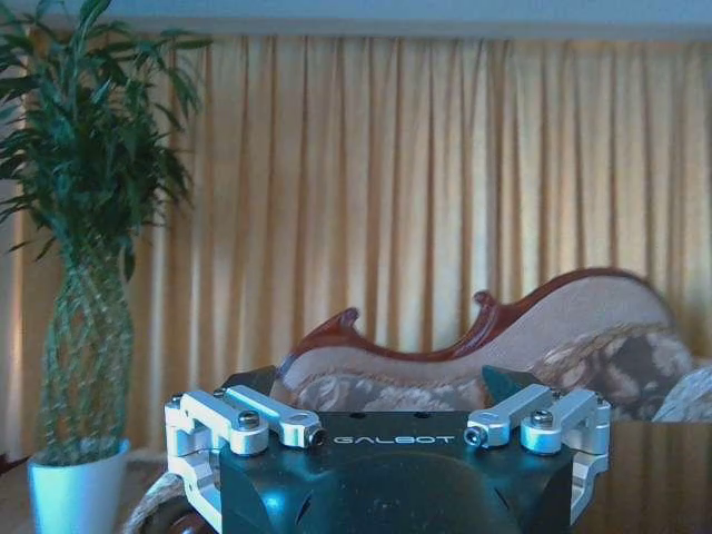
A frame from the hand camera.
> What is the depth value of the spot at pixel 599,220?
About 2.42 m.
> Of the two, the spot at pixel 23,292 and the spot at pixel 670,428, which one is farther back?
The spot at pixel 23,292.
> How far does the camera sit from the spot at pixel 328,145?
About 2.39 m.
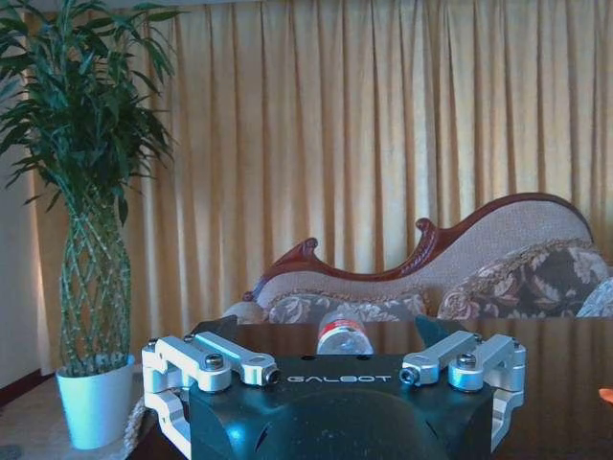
> What is the depth value of the spot at pixel 143,41?
About 1.91 m.
> Of the two, the spot at pixel 103,86 and the spot at pixel 208,226, which one is farther back?
The spot at pixel 208,226.
> How far does the camera sit from the spot at pixel 194,268?
About 2.41 m.
